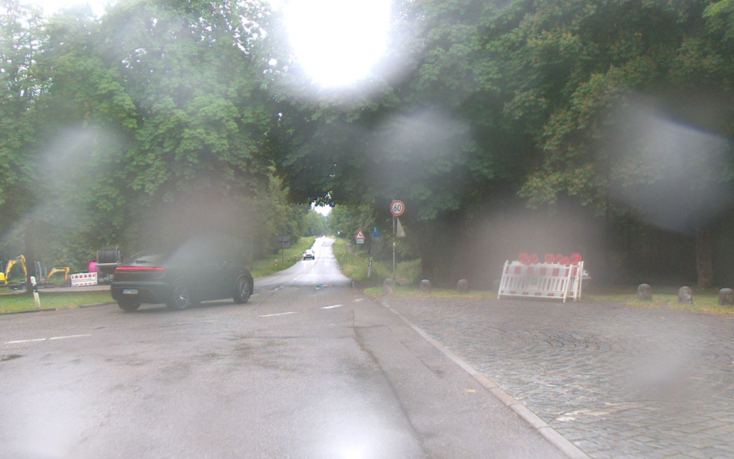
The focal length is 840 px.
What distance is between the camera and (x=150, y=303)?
21327mm

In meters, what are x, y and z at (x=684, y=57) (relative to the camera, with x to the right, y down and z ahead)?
(11.01, -5.69, 29.43)

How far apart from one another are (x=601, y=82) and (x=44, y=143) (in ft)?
72.8

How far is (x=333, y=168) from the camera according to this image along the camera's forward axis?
120ft

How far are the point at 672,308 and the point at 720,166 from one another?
37.1 ft

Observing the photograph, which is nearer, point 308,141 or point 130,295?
point 130,295

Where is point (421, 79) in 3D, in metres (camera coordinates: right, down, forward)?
(2.17, -5.72, 33.60)

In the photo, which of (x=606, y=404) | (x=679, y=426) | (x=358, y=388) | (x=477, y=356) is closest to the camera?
(x=679, y=426)

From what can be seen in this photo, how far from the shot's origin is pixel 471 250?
5666 centimetres

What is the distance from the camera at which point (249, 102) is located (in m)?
37.0

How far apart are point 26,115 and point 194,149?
706 centimetres

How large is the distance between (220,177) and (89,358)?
30.4 m

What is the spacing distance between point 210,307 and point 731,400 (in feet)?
53.8

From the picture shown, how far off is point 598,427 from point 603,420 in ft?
0.82

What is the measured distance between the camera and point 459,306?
70.2ft

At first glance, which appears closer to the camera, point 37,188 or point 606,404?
point 606,404

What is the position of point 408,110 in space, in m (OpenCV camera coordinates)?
(1.67, -4.61, 34.11)

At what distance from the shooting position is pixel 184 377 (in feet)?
32.8

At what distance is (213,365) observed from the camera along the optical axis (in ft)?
36.1

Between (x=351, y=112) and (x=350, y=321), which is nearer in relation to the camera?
(x=350, y=321)

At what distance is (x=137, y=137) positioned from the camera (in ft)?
113

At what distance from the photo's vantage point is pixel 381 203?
39645mm

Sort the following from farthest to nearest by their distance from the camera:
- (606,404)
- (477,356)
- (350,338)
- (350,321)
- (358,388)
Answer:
(350,321) → (350,338) → (477,356) → (358,388) → (606,404)
